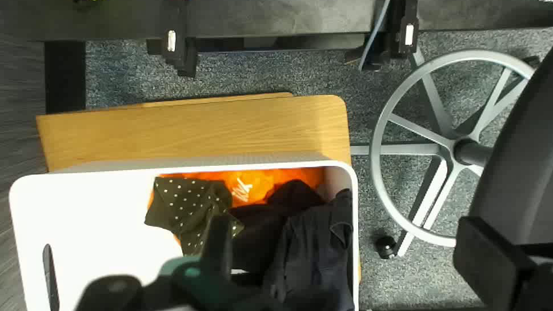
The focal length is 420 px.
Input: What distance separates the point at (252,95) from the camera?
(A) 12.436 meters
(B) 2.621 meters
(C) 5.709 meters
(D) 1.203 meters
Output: (D)
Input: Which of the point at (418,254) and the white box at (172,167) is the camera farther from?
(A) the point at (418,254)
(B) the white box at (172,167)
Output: (A)
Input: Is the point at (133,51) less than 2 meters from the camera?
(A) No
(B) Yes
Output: (B)
